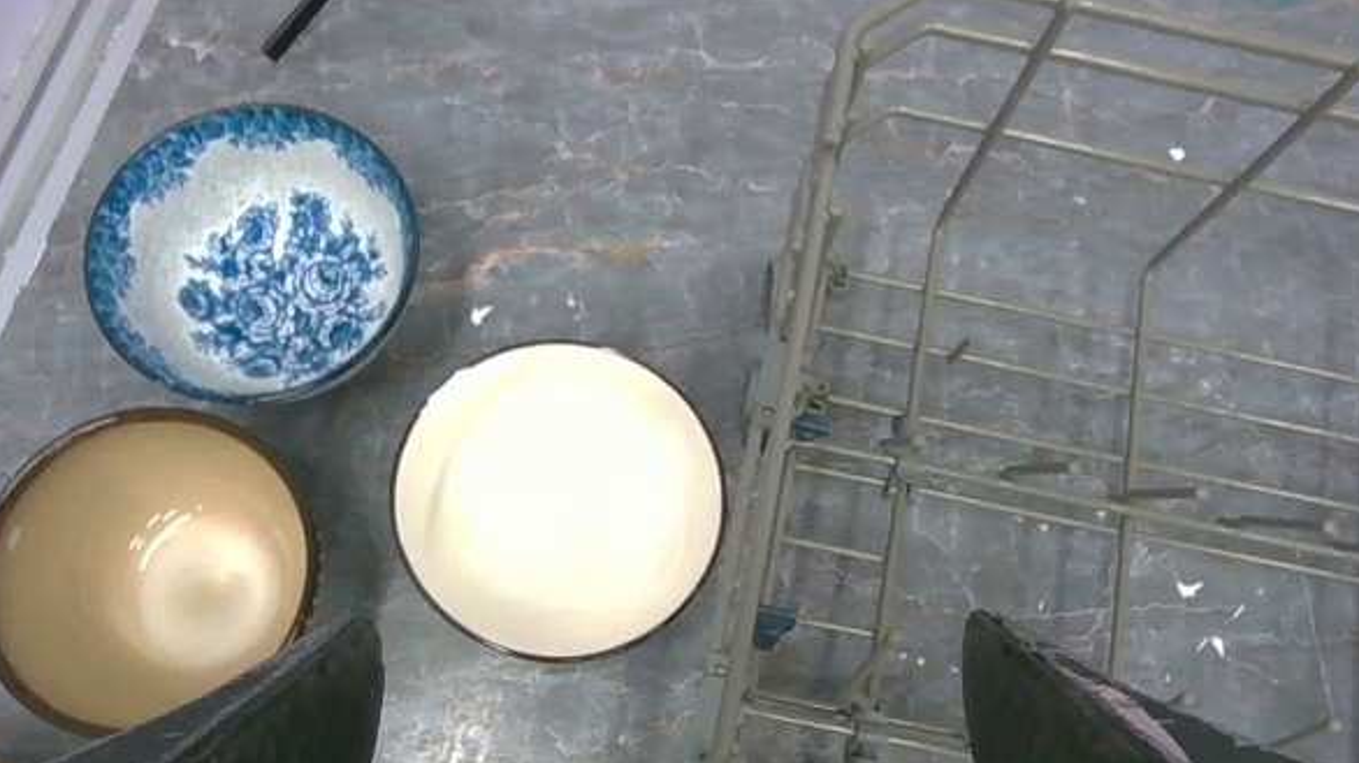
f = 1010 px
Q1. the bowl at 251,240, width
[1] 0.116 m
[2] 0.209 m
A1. [1]

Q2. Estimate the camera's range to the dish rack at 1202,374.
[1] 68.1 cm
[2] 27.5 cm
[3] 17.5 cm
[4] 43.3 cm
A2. [4]

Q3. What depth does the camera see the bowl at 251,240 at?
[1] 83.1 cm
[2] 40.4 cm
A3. [2]

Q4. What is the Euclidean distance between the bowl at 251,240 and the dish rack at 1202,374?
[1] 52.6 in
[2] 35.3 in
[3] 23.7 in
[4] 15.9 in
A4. [4]

